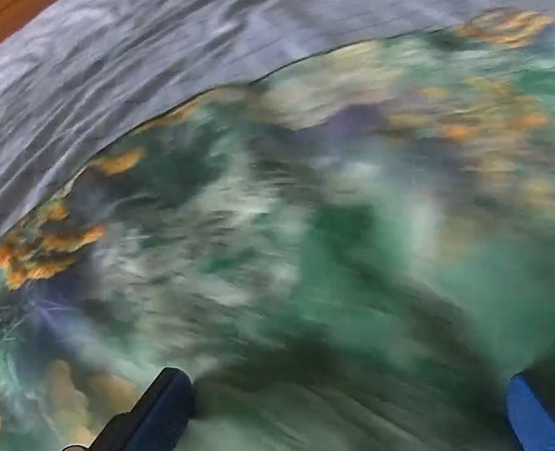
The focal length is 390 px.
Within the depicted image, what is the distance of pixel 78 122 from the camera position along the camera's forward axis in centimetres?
46.5

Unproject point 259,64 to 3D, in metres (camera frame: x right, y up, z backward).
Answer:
(-0.024, 0.170, -0.393)

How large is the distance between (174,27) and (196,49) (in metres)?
0.234

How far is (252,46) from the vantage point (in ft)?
1.465

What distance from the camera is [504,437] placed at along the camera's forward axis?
0.301ft

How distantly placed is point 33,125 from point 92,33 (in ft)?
2.058

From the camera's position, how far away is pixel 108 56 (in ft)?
2.303

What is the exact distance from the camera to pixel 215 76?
1.345ft

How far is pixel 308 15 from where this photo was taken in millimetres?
499

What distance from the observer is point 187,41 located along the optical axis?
1.889 ft

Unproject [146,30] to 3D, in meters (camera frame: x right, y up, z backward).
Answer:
(-0.301, 0.426, -0.761)

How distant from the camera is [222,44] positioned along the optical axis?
1.638 ft

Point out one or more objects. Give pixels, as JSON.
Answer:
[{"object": "garment", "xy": [325, 249]}]
